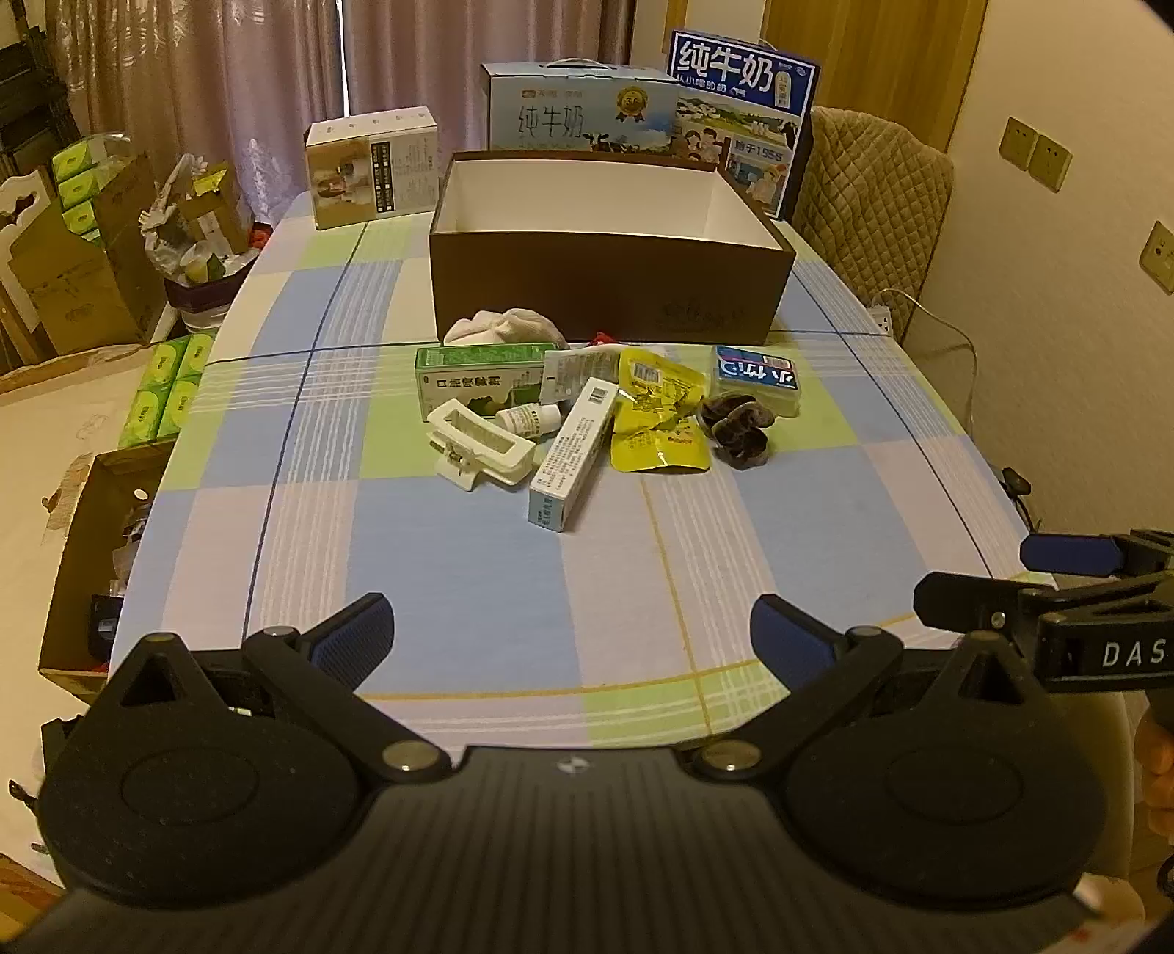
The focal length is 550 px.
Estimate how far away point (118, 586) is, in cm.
54.6
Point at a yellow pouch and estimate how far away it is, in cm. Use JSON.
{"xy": [658, 432], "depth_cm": 43.4}
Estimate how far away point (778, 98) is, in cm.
63.8
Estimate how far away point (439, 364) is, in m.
0.410
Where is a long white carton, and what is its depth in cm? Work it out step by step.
Location: (560, 478)
Edge pixels: (551, 443), (592, 461)
Span in the image = sqrt((592 - 551)**2 + (461 - 443)**2) = 45 px
True span ~ 3.1 cm
Distance = focal length * true span / span in the image = 550 * 3.1 / 45 = 37.9 cm
